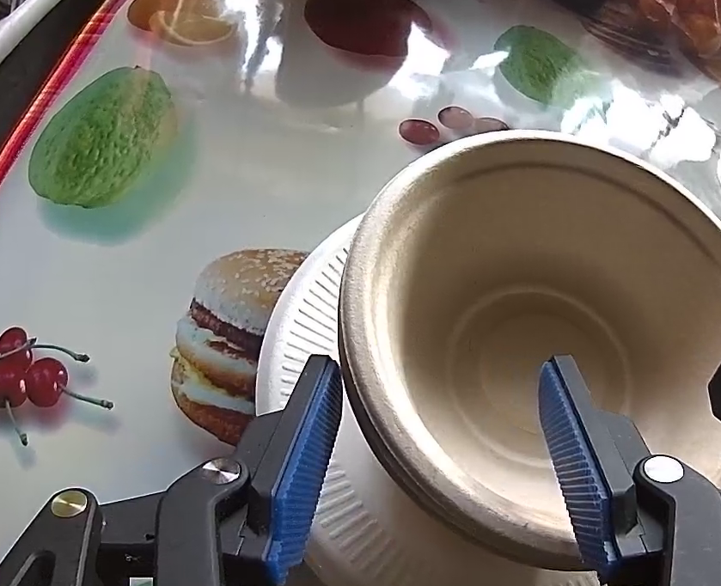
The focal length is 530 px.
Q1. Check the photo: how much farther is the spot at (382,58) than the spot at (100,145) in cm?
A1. 6

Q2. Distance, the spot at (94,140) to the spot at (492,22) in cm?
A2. 27

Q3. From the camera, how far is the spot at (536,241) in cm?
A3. 17

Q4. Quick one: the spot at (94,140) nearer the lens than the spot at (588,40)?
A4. Yes.

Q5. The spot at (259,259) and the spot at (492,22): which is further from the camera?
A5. spot at (492,22)

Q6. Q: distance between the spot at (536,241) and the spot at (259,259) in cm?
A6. 11

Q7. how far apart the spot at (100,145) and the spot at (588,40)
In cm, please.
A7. 34

